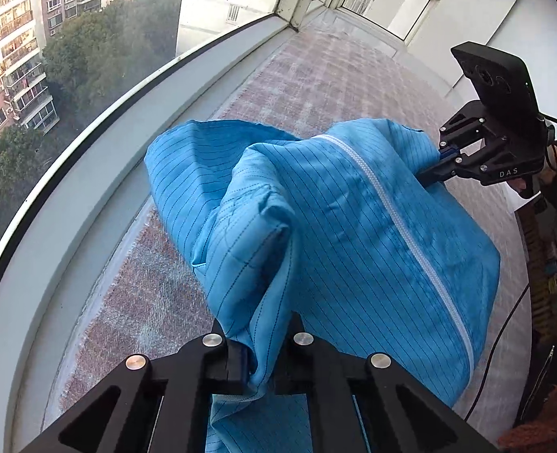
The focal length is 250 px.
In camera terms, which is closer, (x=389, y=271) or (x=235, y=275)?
(x=235, y=275)

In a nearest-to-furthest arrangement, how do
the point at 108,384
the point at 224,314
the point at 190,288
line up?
the point at 108,384 < the point at 224,314 < the point at 190,288

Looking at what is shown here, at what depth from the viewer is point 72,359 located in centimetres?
10.1

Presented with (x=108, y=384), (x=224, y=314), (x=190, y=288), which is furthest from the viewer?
(x=190, y=288)

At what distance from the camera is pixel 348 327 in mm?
155

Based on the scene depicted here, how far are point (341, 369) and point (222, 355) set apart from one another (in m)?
0.038

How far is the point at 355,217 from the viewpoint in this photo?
0.178 metres

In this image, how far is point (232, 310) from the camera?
0.249 feet

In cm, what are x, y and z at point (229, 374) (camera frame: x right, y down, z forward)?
(-1.4, 4.5, 6.5)

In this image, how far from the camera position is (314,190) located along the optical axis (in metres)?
0.170

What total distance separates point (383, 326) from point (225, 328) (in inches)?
5.22

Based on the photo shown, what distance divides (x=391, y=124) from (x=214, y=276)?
0.839ft

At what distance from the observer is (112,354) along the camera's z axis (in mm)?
115

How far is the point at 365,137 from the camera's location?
8.07 inches

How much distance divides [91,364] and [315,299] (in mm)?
155

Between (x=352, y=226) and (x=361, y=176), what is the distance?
40 millimetres

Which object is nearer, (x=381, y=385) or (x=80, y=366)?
(x=381, y=385)

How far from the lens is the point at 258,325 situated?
7.3 cm

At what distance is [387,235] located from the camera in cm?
18.1

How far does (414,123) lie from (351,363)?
52.6cm

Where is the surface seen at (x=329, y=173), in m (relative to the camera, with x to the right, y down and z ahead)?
(0.037, -0.038, 0.175)

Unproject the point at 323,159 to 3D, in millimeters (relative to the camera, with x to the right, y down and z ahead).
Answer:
(33, -49, 176)

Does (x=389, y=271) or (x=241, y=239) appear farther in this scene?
(x=389, y=271)
